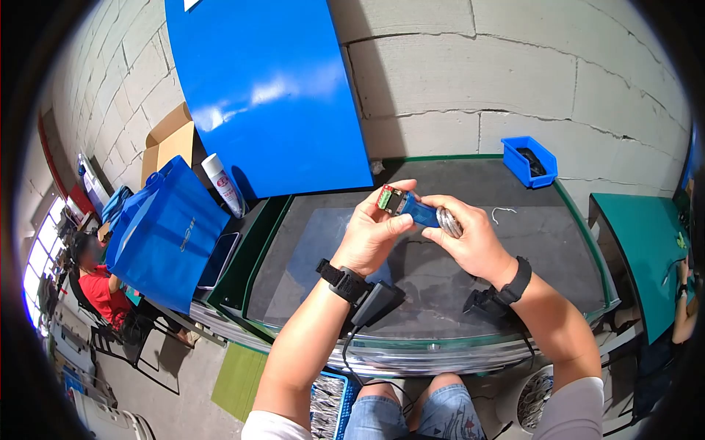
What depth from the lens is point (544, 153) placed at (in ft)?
1.357

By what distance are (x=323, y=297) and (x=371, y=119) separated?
1.490 ft

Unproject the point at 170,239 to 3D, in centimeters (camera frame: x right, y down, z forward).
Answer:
(-42.8, 3.9, 36.0)

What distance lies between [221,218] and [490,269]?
0.659m

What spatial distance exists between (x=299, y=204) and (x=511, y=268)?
1.594 feet

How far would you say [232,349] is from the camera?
1199 mm

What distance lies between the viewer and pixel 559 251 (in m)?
0.297

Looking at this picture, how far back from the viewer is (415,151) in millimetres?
585

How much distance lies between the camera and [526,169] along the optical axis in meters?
0.405

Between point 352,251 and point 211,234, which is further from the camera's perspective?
point 211,234

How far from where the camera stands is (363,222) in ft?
0.903

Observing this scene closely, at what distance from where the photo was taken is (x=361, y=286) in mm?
279

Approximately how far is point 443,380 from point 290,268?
0.535 m

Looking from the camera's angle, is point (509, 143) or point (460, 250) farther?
point (509, 143)

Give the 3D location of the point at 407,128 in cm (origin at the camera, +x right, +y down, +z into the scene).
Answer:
(11.1, -24.1, 54.1)

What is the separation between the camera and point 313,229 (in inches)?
18.81

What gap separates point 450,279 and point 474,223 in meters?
0.131

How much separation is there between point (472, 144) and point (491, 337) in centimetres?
47.6

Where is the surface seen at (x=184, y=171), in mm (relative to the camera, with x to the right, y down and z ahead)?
(-469, -132, 437)

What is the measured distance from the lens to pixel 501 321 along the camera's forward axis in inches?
9.41
